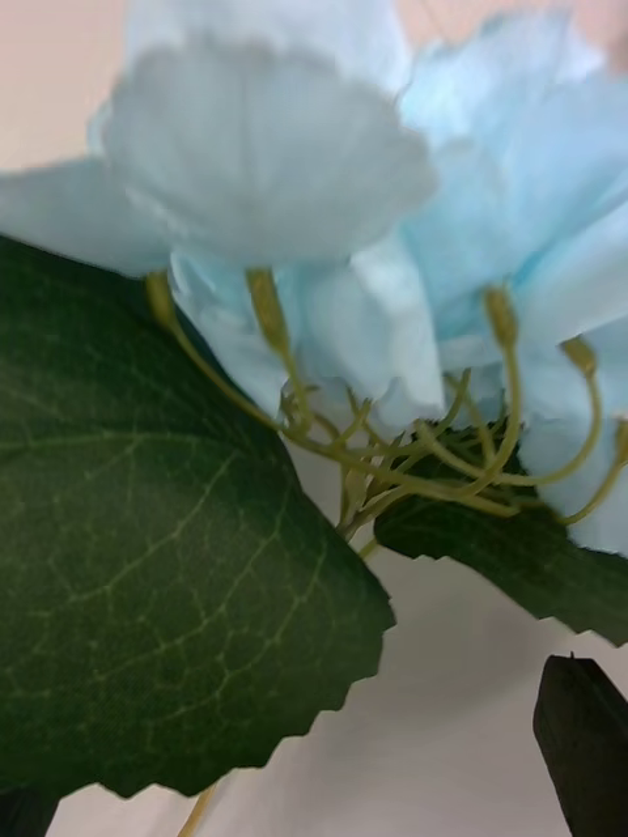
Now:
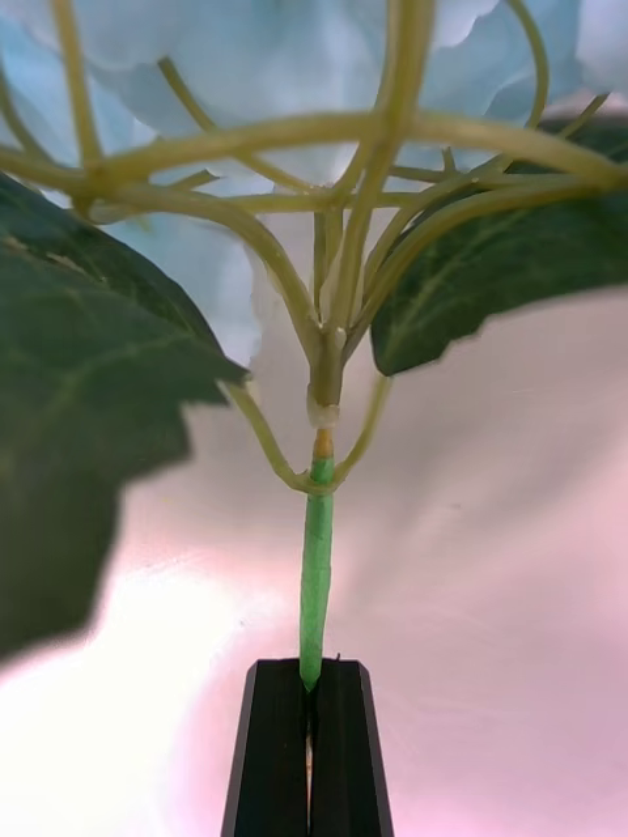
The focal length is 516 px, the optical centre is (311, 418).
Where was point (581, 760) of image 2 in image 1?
[491, 794]
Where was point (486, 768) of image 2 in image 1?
[417, 801]
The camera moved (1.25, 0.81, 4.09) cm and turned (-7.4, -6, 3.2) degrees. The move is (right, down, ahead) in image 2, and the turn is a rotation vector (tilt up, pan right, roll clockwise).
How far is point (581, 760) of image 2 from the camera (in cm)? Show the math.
Same point in image 1: (491, 794)
Lens distortion: too large to triangulate
Estimated depth ≈ 13.3 cm
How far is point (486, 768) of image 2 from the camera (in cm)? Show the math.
Same point in image 1: (417, 801)
Lens distortion: too large to triangulate
Estimated depth ≈ 13.3 cm
